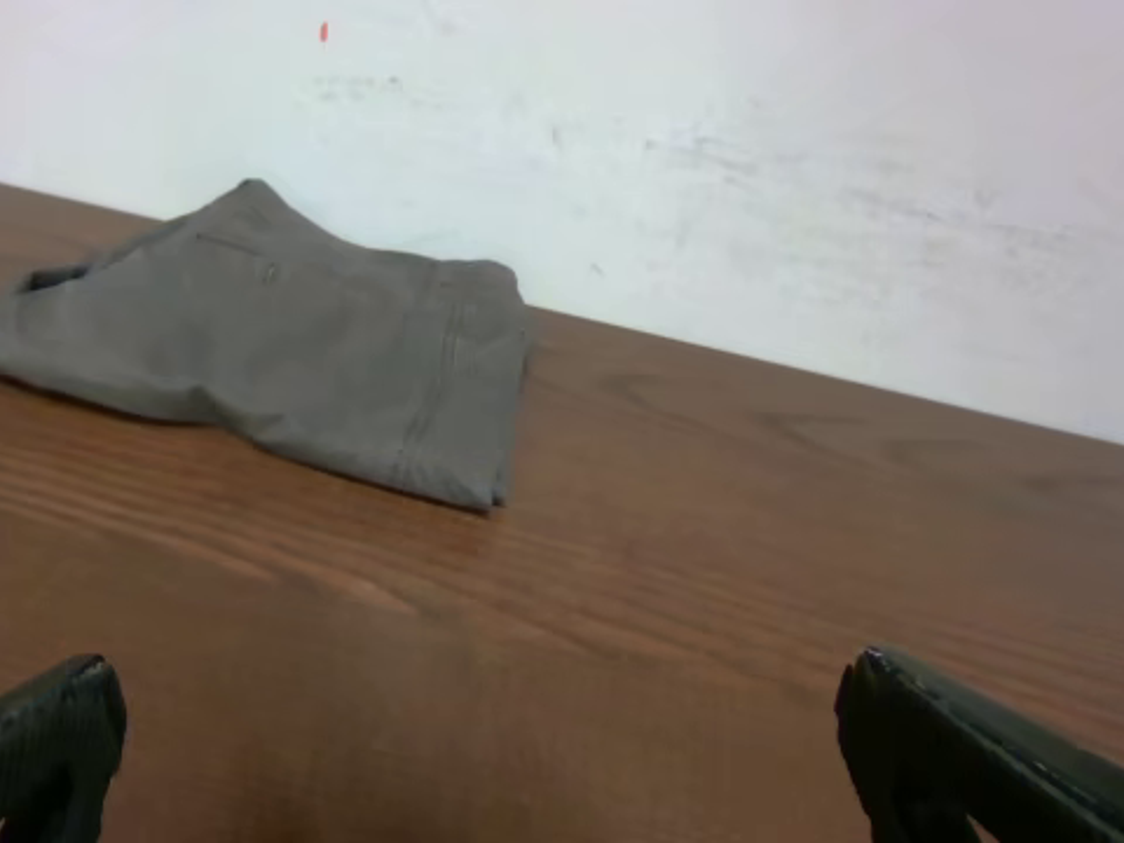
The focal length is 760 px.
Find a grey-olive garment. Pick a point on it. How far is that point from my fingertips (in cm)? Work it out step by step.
Where the fingertips would meet: pixel (475, 692), depth ≈ 9.5 cm
Grey-olive garment: pixel (272, 331), depth ≈ 41.4 cm
Ahead = object depth - fingertip depth = 41.4 - 9.5 = 31.9 cm
Right of the fingertips ≈ -11.3 cm
Down from the fingertips ≈ -8.4 cm
Straight-line distance = √(ahead² + right² + down²) = √(31.9² + (-11.3)² + (-8.4)²) = 34.9 cm
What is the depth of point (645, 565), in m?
0.373
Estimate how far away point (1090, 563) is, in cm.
45.5
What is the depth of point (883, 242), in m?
0.541
